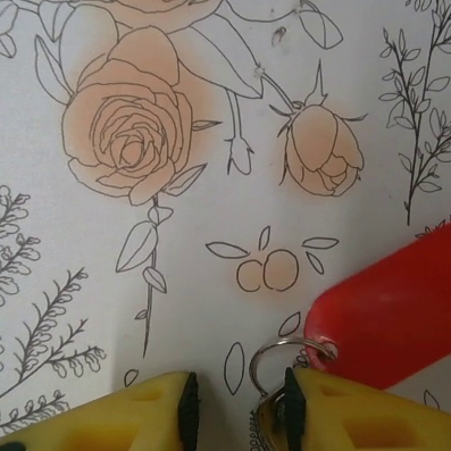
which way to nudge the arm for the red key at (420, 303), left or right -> right
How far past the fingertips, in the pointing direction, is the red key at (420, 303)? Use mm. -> 7 millimeters
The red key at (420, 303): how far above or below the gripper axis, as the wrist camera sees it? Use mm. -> up 17 millimeters
